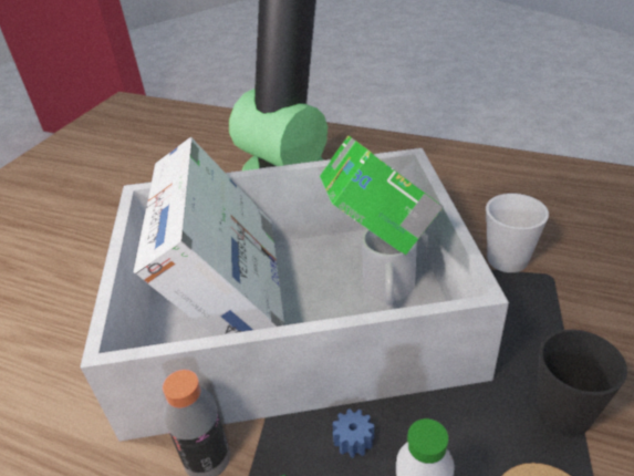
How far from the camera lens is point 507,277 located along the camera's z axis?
736 millimetres

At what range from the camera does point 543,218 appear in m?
0.708

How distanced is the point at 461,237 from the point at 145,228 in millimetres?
337

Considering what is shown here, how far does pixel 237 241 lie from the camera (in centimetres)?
63.2

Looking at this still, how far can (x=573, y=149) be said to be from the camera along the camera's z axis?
2197mm

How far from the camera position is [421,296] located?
2.349 feet

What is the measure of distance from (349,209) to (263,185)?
225 mm

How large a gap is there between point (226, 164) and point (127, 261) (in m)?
0.380

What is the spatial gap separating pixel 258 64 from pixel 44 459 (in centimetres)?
56.2

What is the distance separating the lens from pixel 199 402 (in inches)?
19.58

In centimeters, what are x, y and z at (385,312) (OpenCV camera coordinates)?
(6.6, 7.1, 53.9)

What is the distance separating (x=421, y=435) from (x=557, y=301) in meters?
0.354

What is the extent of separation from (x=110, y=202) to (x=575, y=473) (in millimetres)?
767

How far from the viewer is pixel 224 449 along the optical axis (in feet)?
1.786

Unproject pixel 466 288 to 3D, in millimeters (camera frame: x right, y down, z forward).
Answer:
(164, 55, 618)

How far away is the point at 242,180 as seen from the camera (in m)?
0.751

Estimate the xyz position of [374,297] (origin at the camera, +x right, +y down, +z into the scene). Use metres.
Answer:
(0.073, 0.075, 0.719)

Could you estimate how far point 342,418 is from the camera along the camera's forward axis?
0.565m
